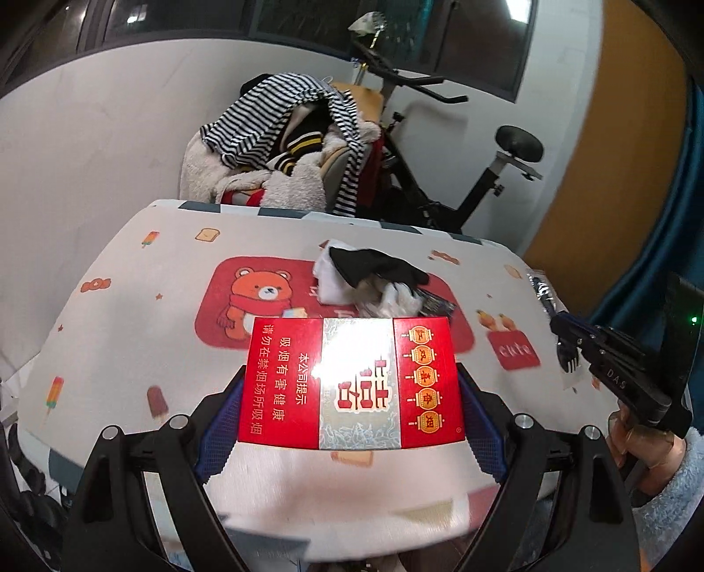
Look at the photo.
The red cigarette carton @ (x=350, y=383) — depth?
Roughly 10.1 cm.
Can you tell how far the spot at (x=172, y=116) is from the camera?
Roughly 65.1 cm.
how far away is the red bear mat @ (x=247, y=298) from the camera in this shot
Roughly 34.2 cm.
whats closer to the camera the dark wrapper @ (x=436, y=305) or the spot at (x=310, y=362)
The spot at (x=310, y=362).
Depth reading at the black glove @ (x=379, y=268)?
Roughly 34.2 cm.
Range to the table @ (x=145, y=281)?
Roughly 31.8 cm.
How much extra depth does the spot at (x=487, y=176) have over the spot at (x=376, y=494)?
Roughly 68.8 cm.
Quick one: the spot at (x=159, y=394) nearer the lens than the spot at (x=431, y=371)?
No.
